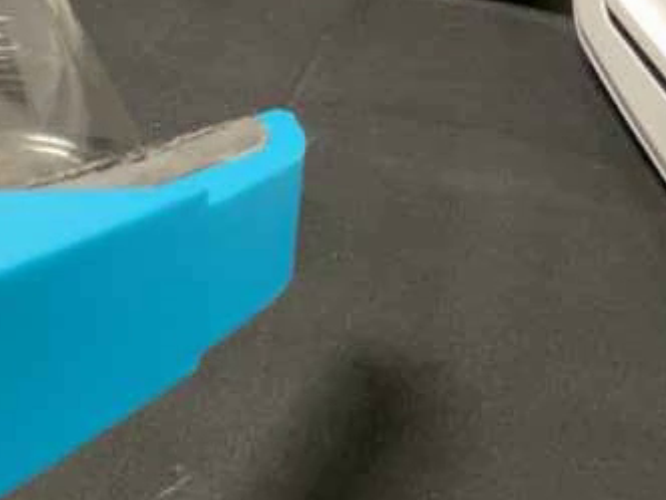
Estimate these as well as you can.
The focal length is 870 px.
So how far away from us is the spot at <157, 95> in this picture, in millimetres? 302 mm.
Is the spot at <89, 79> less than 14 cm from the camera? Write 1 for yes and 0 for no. 0
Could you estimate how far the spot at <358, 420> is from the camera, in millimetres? 213 mm.
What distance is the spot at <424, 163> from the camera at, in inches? 11.2 in.
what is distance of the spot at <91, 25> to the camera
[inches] 13.1 in.
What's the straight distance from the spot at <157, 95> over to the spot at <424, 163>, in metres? 0.096 m.
